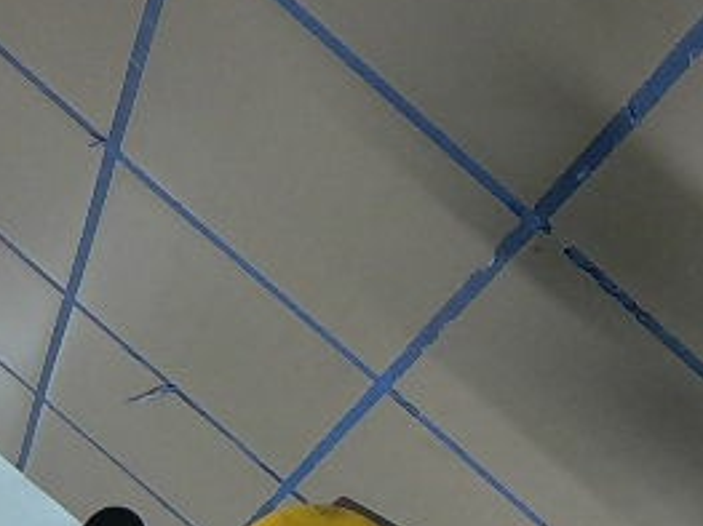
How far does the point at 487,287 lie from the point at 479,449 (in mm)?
164

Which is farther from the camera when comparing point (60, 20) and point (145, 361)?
point (145, 361)

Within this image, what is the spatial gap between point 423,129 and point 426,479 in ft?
1.095

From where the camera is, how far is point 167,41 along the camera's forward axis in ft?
2.447

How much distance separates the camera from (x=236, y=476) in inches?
43.49

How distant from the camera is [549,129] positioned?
23.44 inches

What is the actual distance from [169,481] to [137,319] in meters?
0.258

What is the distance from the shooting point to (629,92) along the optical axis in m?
0.548

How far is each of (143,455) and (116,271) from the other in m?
0.283

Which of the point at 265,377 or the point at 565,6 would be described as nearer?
the point at 565,6

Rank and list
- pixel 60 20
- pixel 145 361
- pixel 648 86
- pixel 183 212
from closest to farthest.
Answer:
pixel 648 86, pixel 60 20, pixel 183 212, pixel 145 361

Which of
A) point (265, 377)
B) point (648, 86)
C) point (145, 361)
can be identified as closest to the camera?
point (648, 86)

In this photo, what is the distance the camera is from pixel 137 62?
2.555ft

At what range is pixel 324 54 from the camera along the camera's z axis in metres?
0.663

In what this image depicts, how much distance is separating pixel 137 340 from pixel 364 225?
1.189 feet

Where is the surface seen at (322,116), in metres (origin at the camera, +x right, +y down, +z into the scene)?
(-0.016, -0.081, 0.698)

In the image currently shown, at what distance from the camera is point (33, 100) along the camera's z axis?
2.916 feet

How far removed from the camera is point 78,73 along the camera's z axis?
827 mm

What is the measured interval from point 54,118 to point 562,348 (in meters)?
0.400

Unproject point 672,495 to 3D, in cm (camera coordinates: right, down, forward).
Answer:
(19.1, 13.9, 72.2)

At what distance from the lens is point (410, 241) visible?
2.372 ft

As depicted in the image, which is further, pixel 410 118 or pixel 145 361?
pixel 145 361

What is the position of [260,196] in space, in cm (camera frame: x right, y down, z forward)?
(-5.6, -4.1, 78.8)
